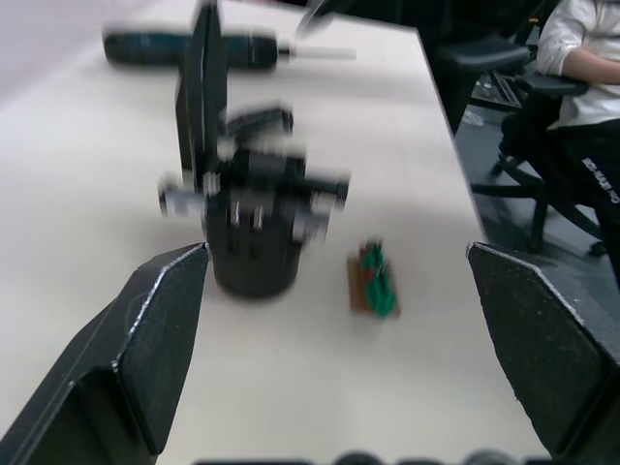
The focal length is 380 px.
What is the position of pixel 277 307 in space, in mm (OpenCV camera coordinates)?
(-17, 43, 208)

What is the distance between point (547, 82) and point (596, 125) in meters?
0.17

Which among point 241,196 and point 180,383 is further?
point 241,196

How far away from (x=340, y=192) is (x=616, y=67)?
3.932 feet

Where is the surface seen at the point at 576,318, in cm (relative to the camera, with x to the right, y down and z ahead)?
(4.5, 1.5, 6.3)

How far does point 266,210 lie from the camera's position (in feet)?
0.55

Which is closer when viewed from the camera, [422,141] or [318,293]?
[318,293]

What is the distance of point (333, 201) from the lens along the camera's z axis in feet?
0.63

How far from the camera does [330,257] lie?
0.24 metres

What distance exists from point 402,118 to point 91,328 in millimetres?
377

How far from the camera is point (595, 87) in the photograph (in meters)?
1.03

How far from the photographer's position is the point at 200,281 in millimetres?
94

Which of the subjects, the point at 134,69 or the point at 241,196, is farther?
the point at 134,69

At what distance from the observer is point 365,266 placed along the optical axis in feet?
0.74

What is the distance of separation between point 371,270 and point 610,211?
1032 millimetres

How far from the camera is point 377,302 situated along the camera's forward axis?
0.676 feet

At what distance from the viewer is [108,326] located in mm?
62
